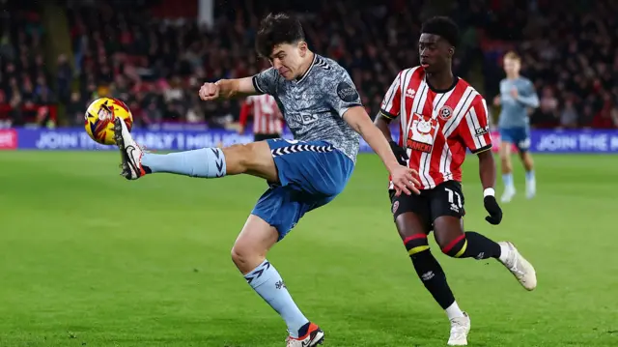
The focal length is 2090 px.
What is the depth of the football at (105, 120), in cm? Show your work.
Edges: (84, 121), (133, 121)
True span ≈ 26.9 cm
Span in the image = 133 - 84 = 49 px
Depth = focal length * true span / span in the image = 2090 * 26.9 / 49 = 1147.4 cm
